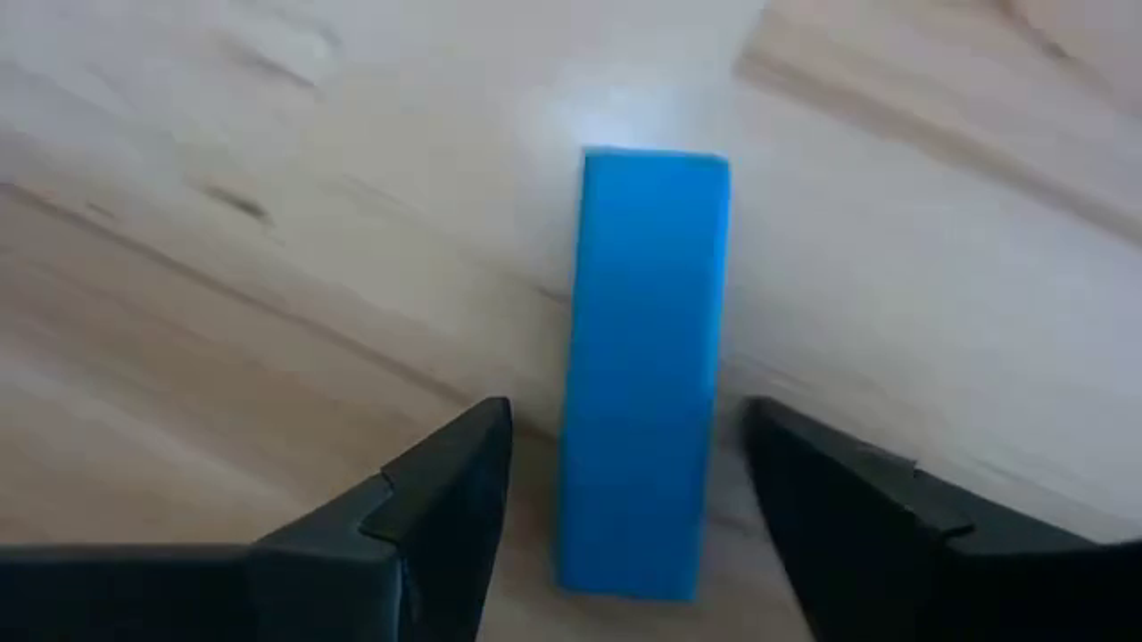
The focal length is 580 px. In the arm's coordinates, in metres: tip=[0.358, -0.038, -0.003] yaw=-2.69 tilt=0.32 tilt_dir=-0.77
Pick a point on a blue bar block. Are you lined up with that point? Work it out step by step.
Blue bar block: pixel (643, 359)
Where the gripper would land: (634, 422)
Gap right in the picture: about 0.002 m
Gap up in the picture: about 0.013 m
Picture right, in the arm's axes = (cos(yaw), sin(yaw)) = (cos(-2.69), sin(-2.69)) = (-0.900, -0.436)
Picture up, in the arm's axes = (-sin(yaw), cos(yaw)) = (0.436, -0.900)
Move = gap right * picture right + gap up * picture up = 0.002 * (-0.900, -0.436) + 0.013 * (0.436, -0.900) = (0.004, -0.013) m
New position = tip + move = (0.358, -0.038) + (0.004, -0.013) = (0.362, -0.051) m
Distance to move = sqrt(0.004^2 + (-0.013)^2) = 0.014 m
Lined up (within 0.02 m)? 0.014 < 0.02, so yes
